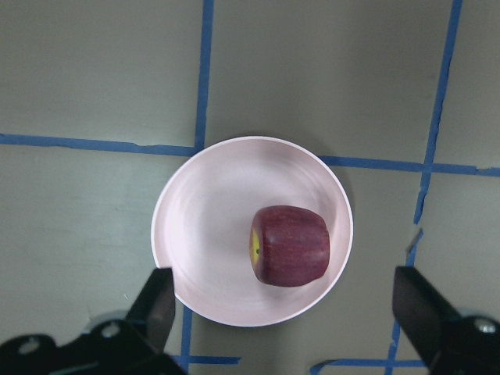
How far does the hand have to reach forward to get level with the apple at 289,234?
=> 148 millimetres
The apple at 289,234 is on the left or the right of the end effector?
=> right
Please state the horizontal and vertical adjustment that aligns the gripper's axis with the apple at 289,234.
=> right by 13 millimetres; down by 34 millimetres
